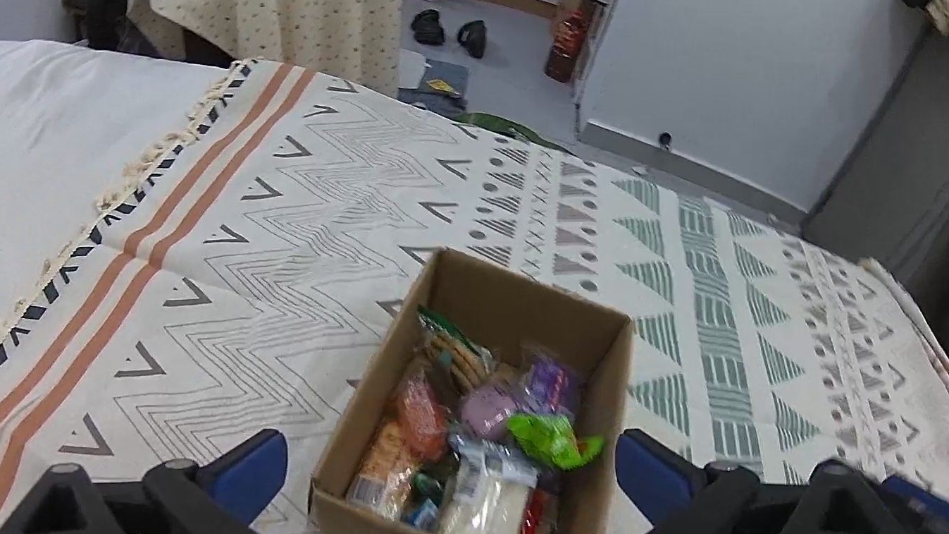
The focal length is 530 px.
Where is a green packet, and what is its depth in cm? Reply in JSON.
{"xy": [551, 434], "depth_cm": 29.8}
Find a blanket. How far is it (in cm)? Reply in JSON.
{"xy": [234, 276], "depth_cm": 45.1}
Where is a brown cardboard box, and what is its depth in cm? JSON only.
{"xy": [608, 403], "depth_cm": 33.7}
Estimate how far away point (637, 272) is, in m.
0.558
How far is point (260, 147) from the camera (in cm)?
58.2
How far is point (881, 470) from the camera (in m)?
0.432
